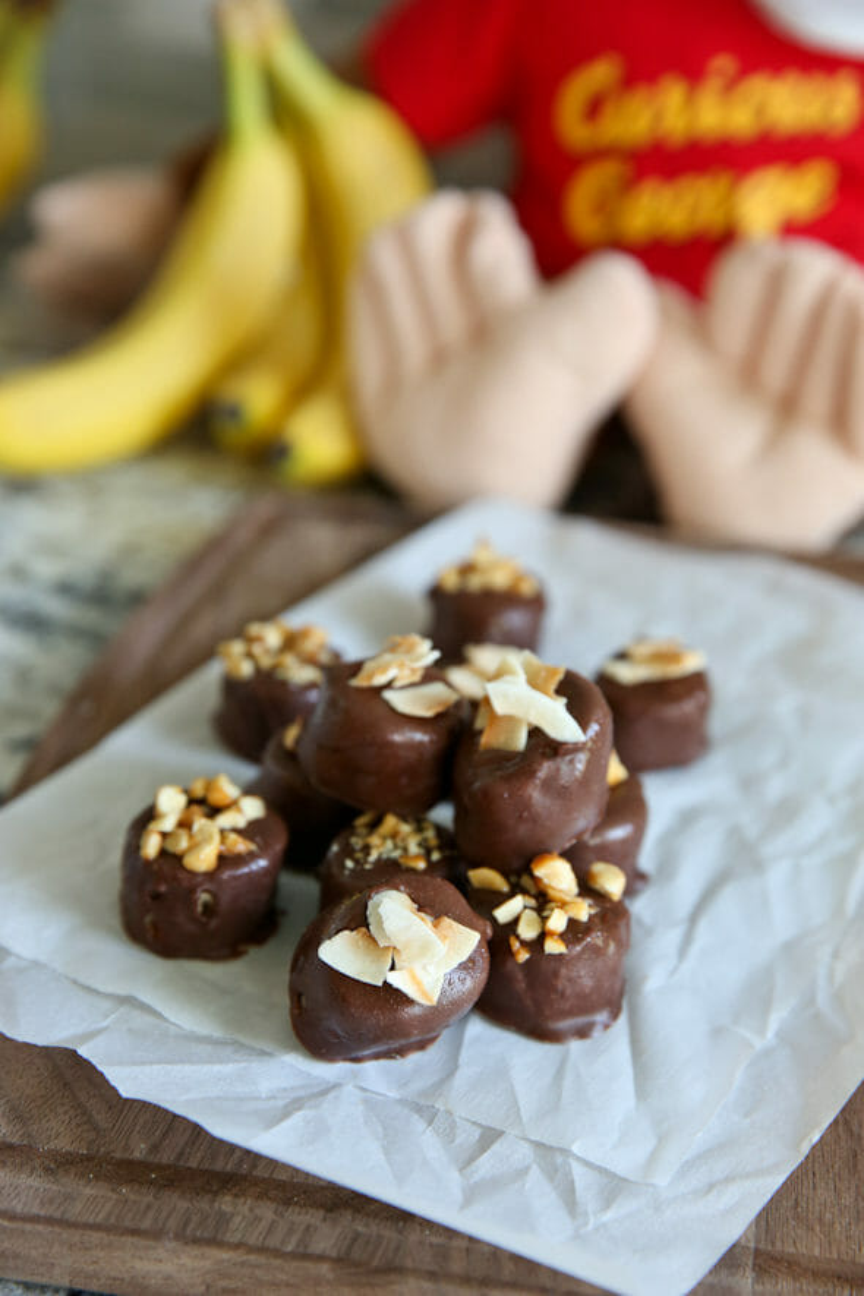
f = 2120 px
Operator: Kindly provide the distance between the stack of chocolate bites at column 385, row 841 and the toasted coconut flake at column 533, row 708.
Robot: 4.2 cm
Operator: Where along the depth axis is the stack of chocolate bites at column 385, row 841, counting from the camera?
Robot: 43.8 cm
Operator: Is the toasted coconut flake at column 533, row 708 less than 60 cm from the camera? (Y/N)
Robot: Y
